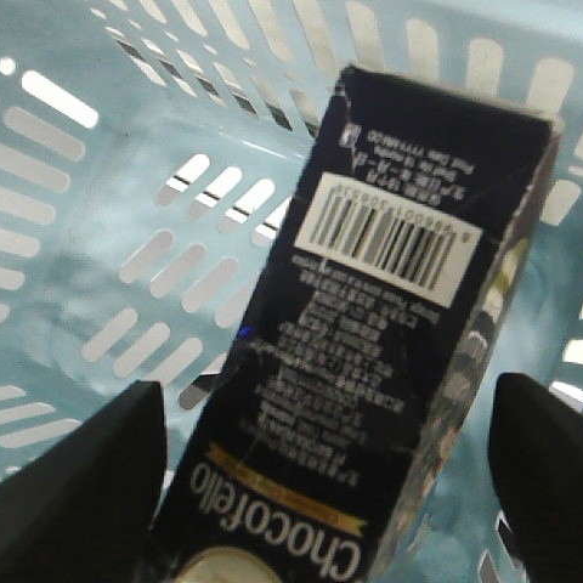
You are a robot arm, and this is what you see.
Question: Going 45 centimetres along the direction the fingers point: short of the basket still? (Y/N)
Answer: N

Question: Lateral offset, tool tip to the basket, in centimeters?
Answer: 9.8 left

